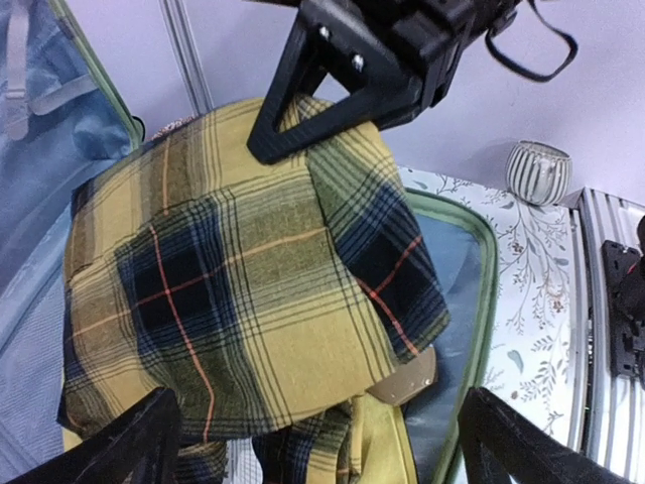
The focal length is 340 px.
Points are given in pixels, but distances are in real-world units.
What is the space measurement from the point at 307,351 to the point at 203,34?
0.627 meters

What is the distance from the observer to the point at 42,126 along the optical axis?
1.110 feet

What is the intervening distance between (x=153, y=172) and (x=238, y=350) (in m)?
0.110

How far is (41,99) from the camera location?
309 mm

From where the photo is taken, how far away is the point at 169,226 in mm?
160

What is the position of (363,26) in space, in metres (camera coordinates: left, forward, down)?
(-0.018, 0.120, -0.085)

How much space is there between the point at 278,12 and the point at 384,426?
0.556m

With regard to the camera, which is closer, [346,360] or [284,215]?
[346,360]

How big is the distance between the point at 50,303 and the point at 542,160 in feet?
1.959

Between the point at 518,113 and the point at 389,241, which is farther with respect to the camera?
the point at 518,113

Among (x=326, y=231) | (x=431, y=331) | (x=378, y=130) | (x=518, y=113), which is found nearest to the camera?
(x=431, y=331)

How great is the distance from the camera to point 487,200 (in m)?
0.443

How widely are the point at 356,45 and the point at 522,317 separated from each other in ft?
1.083

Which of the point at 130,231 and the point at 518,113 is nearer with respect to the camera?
the point at 130,231

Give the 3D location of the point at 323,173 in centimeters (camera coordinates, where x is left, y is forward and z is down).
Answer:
(-0.1, 14.4, -2.7)

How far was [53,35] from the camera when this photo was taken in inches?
10.88

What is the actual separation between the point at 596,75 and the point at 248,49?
1.819ft

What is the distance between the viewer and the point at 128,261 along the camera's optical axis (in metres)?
0.170

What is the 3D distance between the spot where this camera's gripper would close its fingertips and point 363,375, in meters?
0.029

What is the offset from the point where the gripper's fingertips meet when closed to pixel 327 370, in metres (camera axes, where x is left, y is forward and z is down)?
(-0.002, 0.027, -0.003)

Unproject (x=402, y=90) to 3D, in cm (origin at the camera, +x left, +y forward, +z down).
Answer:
(-3.2, 12.1, -5.6)

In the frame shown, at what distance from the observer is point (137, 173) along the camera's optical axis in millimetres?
183

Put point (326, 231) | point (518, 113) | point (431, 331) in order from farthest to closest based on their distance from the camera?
point (518, 113), point (326, 231), point (431, 331)

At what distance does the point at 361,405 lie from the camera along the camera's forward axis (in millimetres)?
206

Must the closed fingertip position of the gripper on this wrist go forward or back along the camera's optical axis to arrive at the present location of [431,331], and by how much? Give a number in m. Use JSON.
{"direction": "forward", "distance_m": 0.022}

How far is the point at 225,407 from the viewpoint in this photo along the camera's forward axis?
0.136m

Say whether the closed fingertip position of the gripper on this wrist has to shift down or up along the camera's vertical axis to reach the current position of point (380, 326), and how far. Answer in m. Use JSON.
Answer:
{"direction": "up", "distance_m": 0.020}
